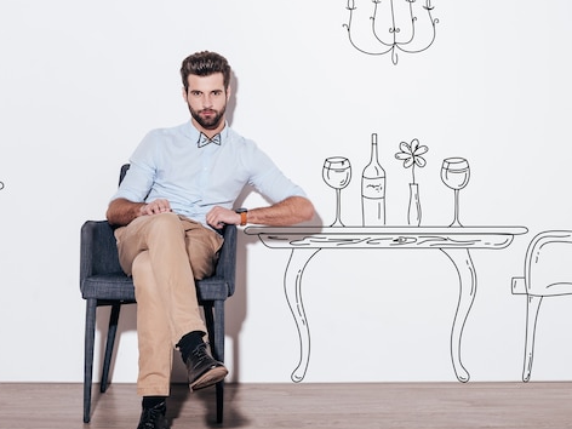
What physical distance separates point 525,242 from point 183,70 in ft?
5.37

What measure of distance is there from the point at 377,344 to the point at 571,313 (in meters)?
0.86

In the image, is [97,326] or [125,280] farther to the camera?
[97,326]

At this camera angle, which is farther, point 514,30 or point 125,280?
point 514,30

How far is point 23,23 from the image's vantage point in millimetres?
3648

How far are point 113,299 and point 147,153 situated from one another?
25.7 inches

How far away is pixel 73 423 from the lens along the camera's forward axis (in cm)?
301

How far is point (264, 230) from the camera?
3.69 metres

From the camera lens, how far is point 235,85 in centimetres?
369

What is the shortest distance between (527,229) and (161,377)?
1805 mm

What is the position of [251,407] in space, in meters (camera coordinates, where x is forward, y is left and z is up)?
(3.24, 0.13, -0.72)

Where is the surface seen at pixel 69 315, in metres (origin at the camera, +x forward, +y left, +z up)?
(3.68, 0.92, -0.43)

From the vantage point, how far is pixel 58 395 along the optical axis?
3.44m

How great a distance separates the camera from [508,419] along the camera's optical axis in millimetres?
3087

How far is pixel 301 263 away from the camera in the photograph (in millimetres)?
3725

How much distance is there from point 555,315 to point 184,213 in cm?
168

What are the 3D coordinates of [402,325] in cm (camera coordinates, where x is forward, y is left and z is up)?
(374, -51, -48)

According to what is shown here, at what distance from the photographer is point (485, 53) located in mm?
3738

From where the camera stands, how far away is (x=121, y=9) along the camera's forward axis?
366 cm

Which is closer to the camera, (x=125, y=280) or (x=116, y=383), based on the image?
(x=125, y=280)

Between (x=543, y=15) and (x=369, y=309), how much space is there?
1478mm
